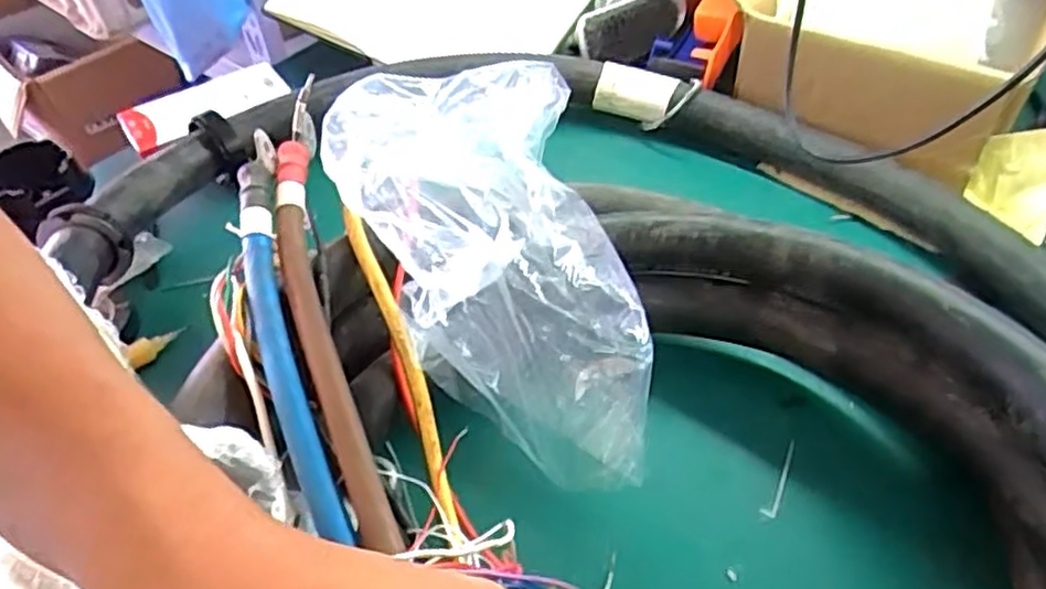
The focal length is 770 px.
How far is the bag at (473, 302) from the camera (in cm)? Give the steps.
Endpoints: (429, 77), (567, 488)
Actual span ≈ 25.2 cm
Apparent span = √((567 − 429)² + (488 − 77)²) = 434 px
Depth = focal length × actual span / apparent span = 770 × 25.2 / 434 = 44.7 cm
